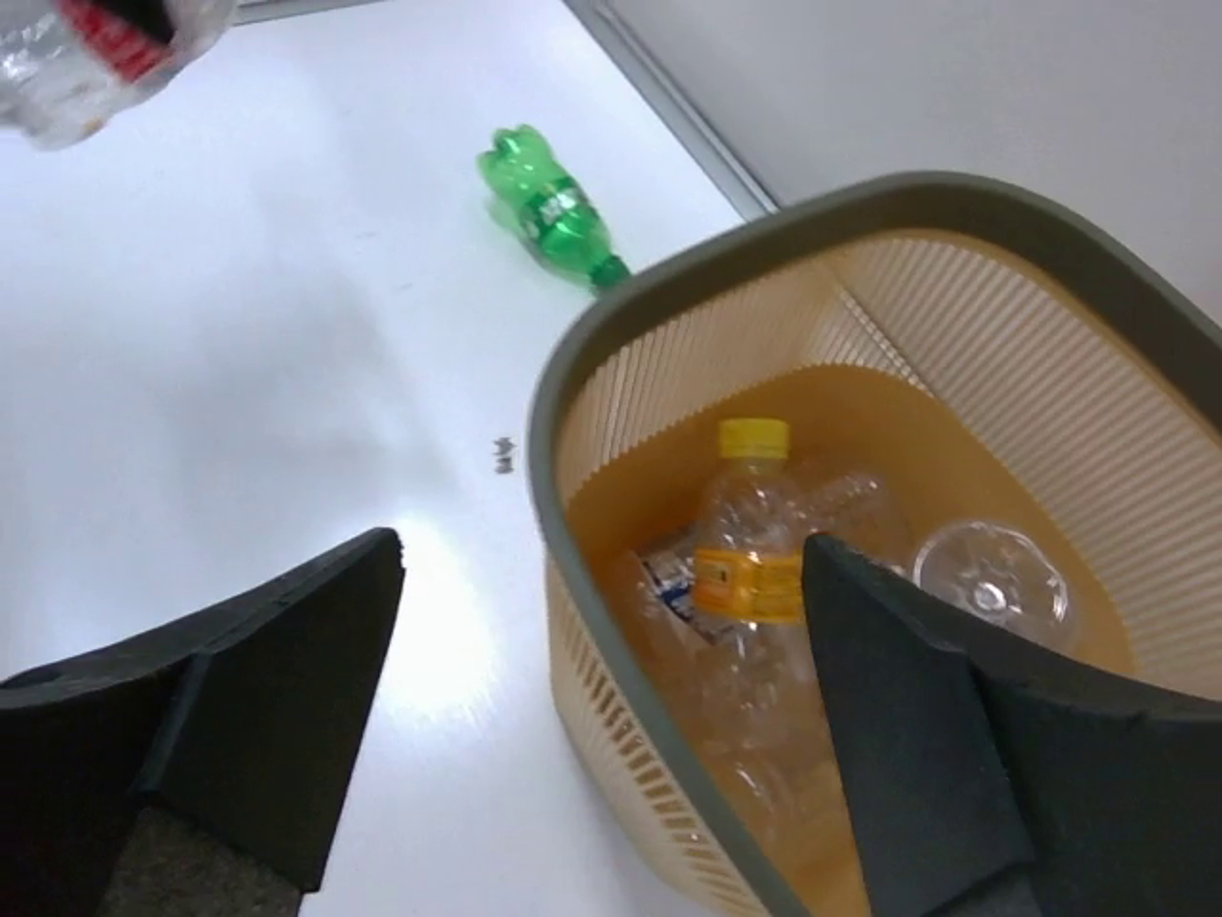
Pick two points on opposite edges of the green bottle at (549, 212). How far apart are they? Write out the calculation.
Actual size ≈ 5.6 cm
Opposite edges: (524, 230), (580, 191)
Size in pixels = sqrt((580 - 524)^2 + (230 - 191)^2) = 68 px
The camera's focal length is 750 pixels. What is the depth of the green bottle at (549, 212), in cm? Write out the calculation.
Depth = focal length * actual size / size in pixels = 750 * 5.6 / 68 = 61.8 cm
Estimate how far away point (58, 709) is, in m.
0.06
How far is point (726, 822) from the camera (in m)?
0.18
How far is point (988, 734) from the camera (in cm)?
7.3
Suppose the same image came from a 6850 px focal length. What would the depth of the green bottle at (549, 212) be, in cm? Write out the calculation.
Depth = focal length * actual size / size in pixels = 6850 * 5.6 / 68 = 564.1 cm
